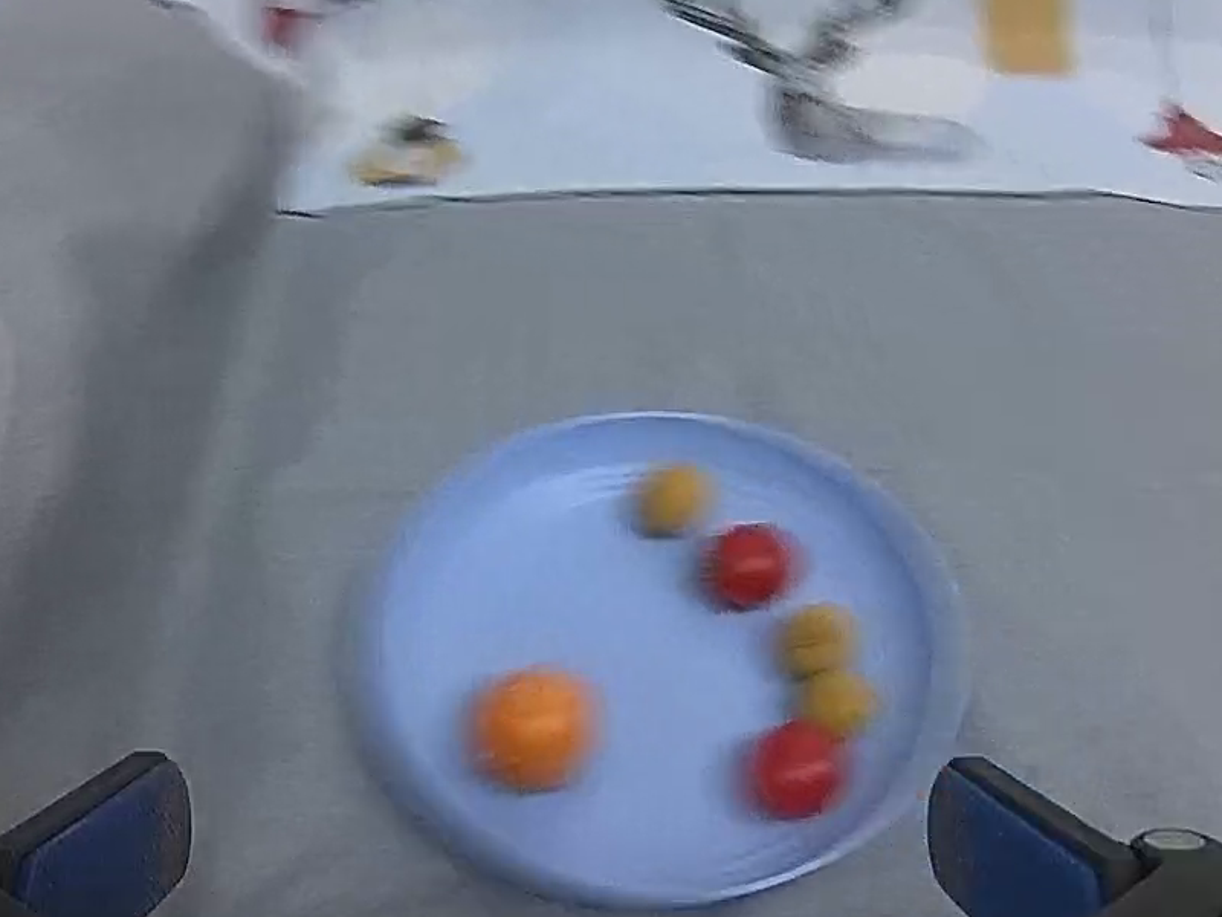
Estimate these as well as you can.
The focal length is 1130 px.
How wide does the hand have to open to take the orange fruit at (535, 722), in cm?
3.8 cm
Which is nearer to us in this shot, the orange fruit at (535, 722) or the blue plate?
the orange fruit
